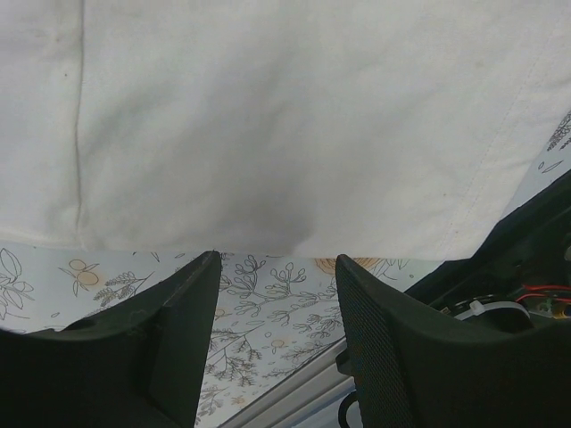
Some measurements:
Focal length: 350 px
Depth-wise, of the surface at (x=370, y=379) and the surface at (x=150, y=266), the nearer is the surface at (x=370, y=379).
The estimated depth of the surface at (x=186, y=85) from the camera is 13 centimeters.
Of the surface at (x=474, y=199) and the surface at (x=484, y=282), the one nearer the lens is the surface at (x=474, y=199).
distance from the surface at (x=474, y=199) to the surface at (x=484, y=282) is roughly 7 centimeters
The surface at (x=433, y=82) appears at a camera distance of 13 centimeters.
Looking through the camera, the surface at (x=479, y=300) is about 21 centimeters away.
